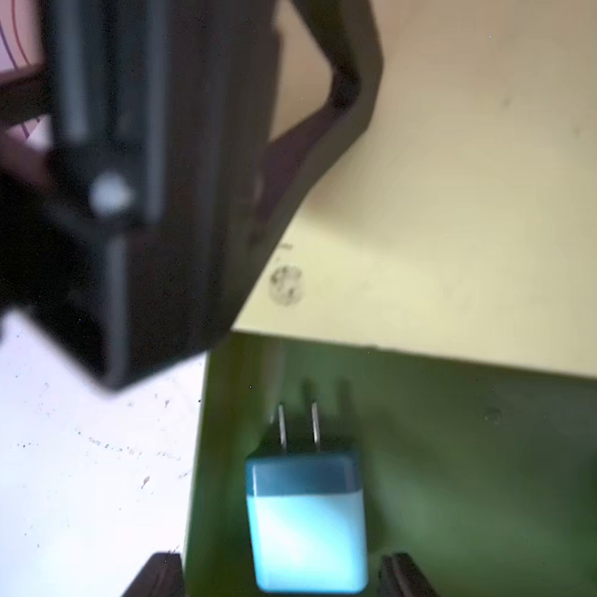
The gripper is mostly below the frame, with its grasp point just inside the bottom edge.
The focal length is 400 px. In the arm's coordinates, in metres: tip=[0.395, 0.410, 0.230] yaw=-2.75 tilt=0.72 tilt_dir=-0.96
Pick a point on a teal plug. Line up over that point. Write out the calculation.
Teal plug: pixel (306, 525)
Going straight down, the gripper lands at: (316, 540)
Offset right in the image ≈ -0.003 m
Offset up in the image ≈ 0.005 m
Image right, in the arm's axes = (cos(yaw), sin(yaw)) = (cos(-2.75), sin(-2.75)) = (-0.924, -0.382)
Image up, in the arm's axes = (-sin(yaw), cos(yaw)) = (0.382, -0.924)
Move = offset right · image right + offset up · image up = -0.003 · (-0.924, -0.382) + 0.005 · (0.382, -0.924) = (0.005, -0.003) m
Goal = tip + move = (0.395, 0.410) + (0.005, -0.003) = (0.400, 0.407) m
Distance to move = √(0.005² + (-0.003)²) = 0.006 m
Already lined up (within 0.02 m)? 0.006 < 0.02, so yes
